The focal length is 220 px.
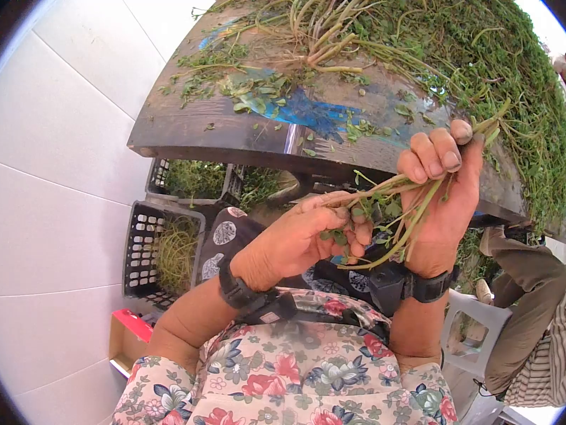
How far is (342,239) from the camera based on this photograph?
23.4 cm

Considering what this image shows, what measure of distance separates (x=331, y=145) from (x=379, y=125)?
0.064 m

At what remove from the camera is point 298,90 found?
22.7cm

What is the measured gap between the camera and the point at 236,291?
0.224 m

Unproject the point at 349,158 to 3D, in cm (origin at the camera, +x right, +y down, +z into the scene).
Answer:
(6.7, -5.5, 21.1)

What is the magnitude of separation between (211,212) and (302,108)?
660 millimetres

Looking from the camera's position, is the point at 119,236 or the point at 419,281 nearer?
the point at 419,281

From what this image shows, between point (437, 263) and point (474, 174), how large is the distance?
0.092 m

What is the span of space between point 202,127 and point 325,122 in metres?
0.141

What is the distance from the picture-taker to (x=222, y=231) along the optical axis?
0.501 meters

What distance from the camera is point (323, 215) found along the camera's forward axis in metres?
0.197

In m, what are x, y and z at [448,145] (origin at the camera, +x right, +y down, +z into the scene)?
(0.123, -0.052, 0.122)

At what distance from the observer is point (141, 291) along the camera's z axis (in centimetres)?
81.0

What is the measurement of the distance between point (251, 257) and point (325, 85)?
0.217m

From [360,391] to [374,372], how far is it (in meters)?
0.029

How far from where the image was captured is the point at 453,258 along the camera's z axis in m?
0.167

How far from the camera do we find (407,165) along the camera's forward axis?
0.149 m

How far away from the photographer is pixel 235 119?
22.7cm

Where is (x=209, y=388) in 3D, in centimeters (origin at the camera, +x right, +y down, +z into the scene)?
(-7.3, 16.8, 14.9)
